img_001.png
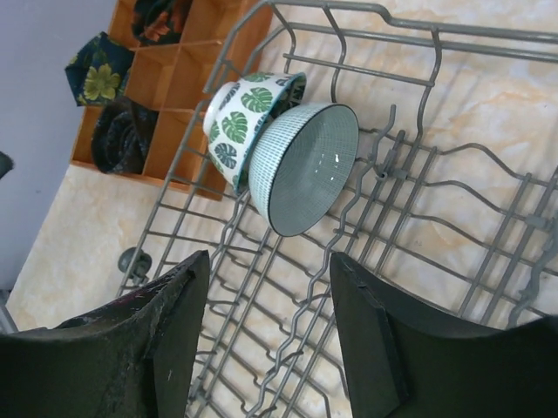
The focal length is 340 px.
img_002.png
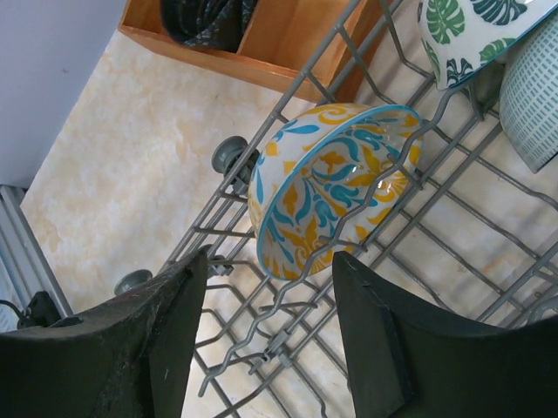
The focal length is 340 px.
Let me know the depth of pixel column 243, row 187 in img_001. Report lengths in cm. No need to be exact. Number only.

29

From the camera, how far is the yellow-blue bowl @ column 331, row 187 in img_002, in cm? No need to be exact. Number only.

23

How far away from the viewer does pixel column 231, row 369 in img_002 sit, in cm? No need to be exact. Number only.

30

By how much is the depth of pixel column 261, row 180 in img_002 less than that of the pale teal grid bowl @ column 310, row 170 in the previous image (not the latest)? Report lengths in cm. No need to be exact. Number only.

14

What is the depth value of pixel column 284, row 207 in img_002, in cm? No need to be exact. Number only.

22

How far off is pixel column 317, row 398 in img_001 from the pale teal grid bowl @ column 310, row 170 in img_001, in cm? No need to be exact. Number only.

20

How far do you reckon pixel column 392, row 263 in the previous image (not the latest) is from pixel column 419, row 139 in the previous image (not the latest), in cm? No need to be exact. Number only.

11

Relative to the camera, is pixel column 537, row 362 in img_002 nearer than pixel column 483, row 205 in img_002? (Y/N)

Y

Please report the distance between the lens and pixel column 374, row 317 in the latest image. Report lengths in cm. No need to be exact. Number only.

9

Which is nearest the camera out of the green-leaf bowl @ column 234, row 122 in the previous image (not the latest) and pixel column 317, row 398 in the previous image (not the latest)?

green-leaf bowl @ column 234, row 122 in the previous image (not the latest)

